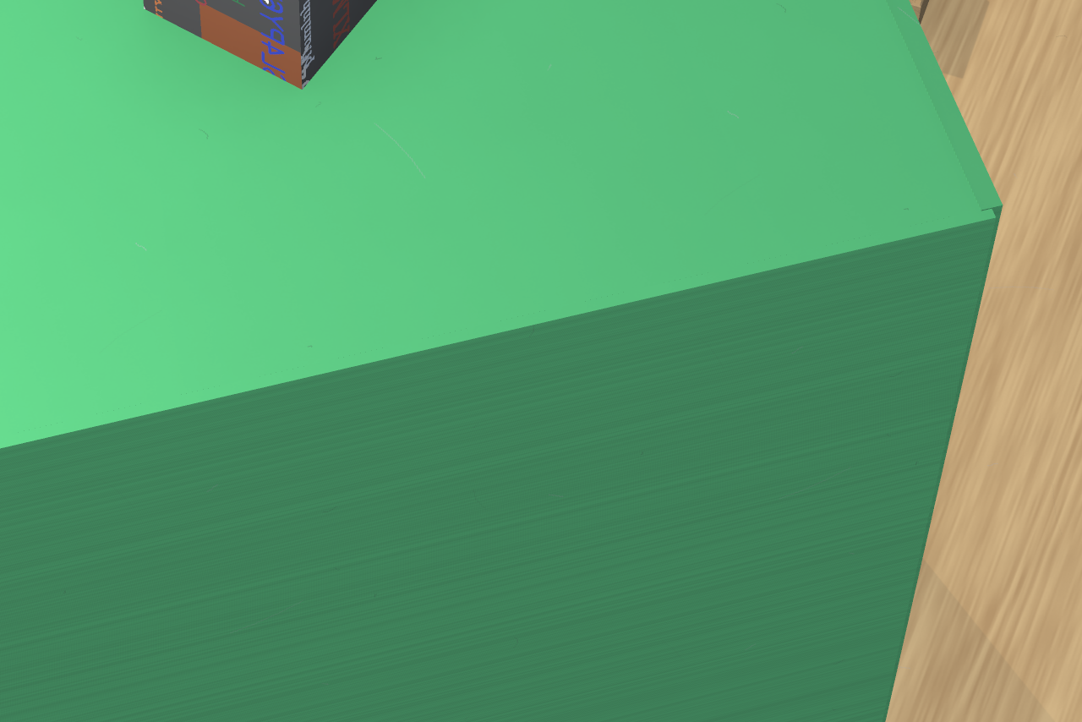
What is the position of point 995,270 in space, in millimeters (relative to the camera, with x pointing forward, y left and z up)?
(1714, -211, 42)

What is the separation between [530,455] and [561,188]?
0.09 m

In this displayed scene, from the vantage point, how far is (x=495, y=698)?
126.7 centimetres

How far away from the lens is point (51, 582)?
112.1 cm

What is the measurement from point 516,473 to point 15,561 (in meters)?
0.16

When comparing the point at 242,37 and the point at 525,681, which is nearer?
the point at 242,37

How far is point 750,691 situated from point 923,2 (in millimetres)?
550

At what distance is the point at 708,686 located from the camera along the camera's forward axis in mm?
1307

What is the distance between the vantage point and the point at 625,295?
1.09 m

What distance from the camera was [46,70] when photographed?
1130 millimetres

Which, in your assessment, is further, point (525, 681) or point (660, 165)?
point (525, 681)

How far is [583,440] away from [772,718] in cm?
23.6

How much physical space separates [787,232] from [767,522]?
0.492ft

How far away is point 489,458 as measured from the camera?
1137 mm

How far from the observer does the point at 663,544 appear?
1214mm

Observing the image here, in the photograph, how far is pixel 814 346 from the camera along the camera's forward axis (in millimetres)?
1140

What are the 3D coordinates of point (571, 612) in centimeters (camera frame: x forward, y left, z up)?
(123.3, -1.0, -8.4)

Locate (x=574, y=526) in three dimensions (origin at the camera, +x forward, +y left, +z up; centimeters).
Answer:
(118.7, -1.1, -5.3)

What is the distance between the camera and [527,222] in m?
1.10

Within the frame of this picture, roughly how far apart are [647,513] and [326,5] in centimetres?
20.2

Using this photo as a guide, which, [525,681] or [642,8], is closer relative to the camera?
[642,8]
